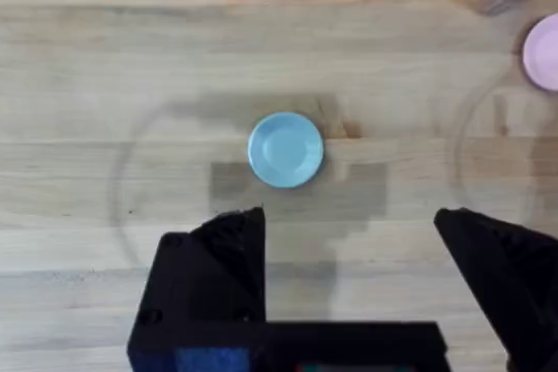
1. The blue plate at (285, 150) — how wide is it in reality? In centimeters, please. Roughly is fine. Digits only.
8
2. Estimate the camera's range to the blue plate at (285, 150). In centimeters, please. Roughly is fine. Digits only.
40
